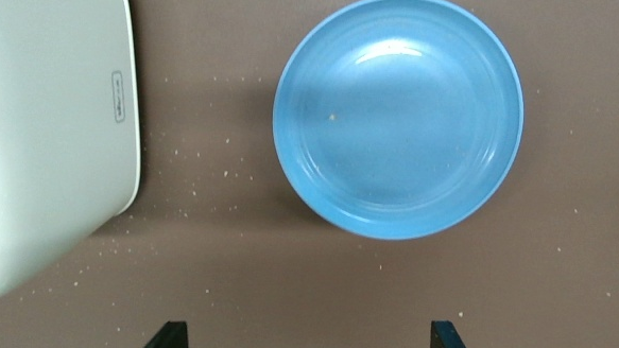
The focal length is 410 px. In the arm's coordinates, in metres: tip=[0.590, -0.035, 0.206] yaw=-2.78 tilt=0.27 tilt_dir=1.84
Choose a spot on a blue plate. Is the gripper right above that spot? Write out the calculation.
Blue plate: pixel (398, 119)
Going straight down, the gripper lands at: (330, 162)
Error right in the picture ≈ 0.059 m
Error up in the picture ≈ 0.037 m
Picture right, in the arm's axes = (cos(yaw), sin(yaw)) = (cos(-2.78), sin(-2.78)) = (-0.935, -0.354)
Picture up, in the arm's axes = (-sin(yaw), cos(yaw)) = (0.354, -0.935)
Move = error right × picture right + error up × picture up = 0.059 × (-0.935, -0.354) + 0.037 × (0.354, -0.935) = (-0.042, -0.055) m
New position = tip + move = (0.590, -0.035) + (-0.042, -0.055) = (0.548, -0.090) m
Distance to move = √((-0.042)² + (-0.055)²) = 0.069 m
Lined up (within 0.02 m)? 0.069 ≥ 0.02, so no
